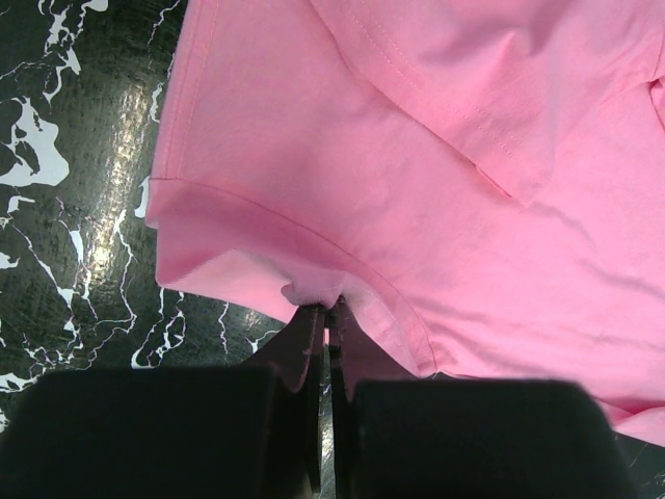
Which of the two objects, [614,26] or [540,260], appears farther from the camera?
[540,260]

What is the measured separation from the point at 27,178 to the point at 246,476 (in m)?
0.219

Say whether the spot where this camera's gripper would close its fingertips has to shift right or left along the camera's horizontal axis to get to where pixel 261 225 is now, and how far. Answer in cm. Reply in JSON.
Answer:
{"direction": "left", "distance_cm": 3.6}

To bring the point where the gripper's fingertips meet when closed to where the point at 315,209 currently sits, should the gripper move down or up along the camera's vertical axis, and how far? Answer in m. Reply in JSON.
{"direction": "up", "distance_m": 0.043}

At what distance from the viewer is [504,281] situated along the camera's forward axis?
266mm

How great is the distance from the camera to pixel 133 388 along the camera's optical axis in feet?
0.111

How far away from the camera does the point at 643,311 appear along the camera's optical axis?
0.304m

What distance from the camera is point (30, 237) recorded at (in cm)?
20.3

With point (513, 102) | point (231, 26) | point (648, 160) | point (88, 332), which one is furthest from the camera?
point (648, 160)

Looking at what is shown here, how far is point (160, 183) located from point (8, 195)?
7.2 cm

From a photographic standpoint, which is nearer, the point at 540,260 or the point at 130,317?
the point at 130,317

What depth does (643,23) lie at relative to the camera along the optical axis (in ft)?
0.698

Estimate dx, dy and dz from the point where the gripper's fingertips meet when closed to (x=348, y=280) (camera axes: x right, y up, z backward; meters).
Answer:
(0.007, 0.009, -0.005)

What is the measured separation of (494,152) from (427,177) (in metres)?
0.037

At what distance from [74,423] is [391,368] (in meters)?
0.060

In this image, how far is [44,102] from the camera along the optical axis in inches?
7.14

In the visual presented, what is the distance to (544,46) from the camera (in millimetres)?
199

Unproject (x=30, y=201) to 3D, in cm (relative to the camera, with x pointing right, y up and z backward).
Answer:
(-14.9, 2.6, -19.6)

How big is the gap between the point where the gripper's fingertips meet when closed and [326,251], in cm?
8.3

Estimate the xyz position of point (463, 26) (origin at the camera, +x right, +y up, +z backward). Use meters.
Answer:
(0.062, 0.109, -0.193)

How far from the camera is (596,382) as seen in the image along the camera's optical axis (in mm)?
326

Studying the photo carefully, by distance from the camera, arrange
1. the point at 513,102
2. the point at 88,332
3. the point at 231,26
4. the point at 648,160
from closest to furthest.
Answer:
1. the point at 231,26
2. the point at 513,102
3. the point at 88,332
4. the point at 648,160

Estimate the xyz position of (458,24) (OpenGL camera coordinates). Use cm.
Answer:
(6.0, 11.0, -19.2)

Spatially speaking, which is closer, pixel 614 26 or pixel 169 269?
pixel 169 269

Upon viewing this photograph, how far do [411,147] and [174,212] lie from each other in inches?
5.03

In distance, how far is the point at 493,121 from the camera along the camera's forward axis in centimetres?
20.7

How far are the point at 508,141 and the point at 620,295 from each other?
0.555ft
